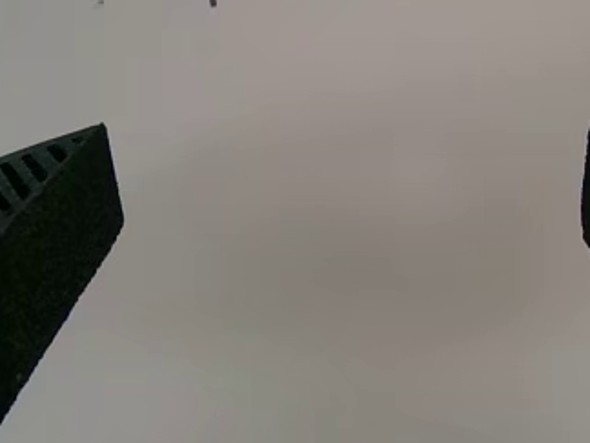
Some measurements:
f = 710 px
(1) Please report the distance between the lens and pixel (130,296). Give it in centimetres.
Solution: Pixel (130,296) sits about 30.8 centimetres away.
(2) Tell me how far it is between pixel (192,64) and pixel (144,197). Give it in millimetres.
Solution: Approximately 78 millimetres.
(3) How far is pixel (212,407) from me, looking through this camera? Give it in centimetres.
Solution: It's about 28.7 centimetres away.
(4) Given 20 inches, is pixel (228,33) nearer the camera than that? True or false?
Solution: true
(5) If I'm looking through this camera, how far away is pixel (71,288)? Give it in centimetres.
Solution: The depth is 11.8 centimetres.
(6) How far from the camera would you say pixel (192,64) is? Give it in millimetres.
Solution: Maybe 363 millimetres.
